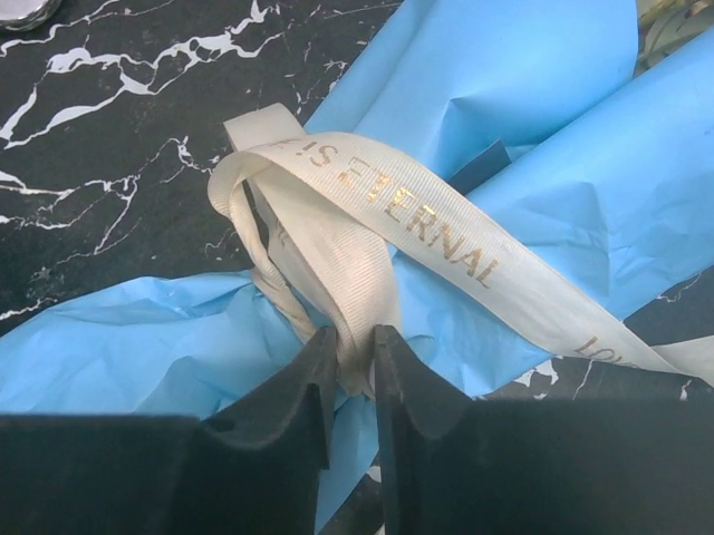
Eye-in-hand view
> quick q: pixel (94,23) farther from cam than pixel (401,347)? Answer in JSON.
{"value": true}
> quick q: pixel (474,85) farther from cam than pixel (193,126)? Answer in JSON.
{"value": false}
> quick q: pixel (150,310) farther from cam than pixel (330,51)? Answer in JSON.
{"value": false}
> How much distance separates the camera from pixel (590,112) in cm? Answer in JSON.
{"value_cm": 15.0}
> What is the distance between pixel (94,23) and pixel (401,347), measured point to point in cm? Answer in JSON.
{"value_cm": 23.4}
